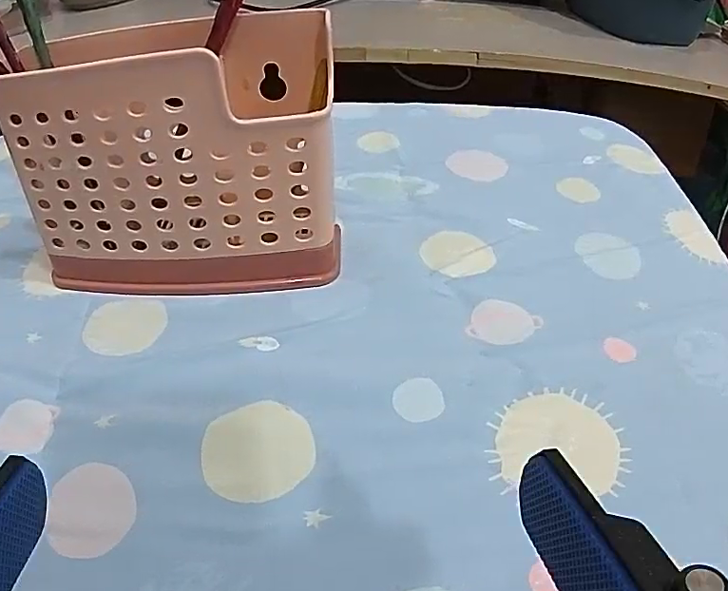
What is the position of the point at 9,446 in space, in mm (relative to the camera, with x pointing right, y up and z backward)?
(-177, -77, -252)

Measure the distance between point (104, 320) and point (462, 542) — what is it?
23.1cm

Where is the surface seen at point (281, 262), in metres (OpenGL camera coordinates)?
(-0.047, 0.019, -0.335)

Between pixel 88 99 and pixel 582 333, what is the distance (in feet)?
0.94

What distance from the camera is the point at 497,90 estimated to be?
2.061ft

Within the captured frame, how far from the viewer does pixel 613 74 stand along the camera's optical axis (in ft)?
1.88

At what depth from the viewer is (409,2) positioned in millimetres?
704

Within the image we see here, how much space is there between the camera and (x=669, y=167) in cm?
78.3

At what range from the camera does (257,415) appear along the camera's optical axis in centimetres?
27.4

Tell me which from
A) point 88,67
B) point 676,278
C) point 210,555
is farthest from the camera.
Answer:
point 676,278

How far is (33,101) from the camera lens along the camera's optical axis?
0.26m

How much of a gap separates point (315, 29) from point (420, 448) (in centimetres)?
22.3

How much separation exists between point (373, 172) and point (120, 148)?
20.8 centimetres

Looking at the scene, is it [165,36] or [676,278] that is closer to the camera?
[165,36]

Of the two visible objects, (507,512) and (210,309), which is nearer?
(507,512)

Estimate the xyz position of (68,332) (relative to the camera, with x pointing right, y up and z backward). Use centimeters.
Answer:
(-17.1, -2.1, -31.2)

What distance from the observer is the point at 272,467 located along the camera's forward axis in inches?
9.97

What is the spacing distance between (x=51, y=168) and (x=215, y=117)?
0.10m

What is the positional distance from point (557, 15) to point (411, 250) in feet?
1.78

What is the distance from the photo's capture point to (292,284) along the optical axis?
340 mm

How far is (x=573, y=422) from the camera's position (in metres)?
0.27

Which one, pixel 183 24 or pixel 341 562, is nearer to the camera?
pixel 341 562

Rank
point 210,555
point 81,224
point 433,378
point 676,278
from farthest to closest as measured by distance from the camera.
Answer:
point 676,278 > point 81,224 > point 433,378 > point 210,555
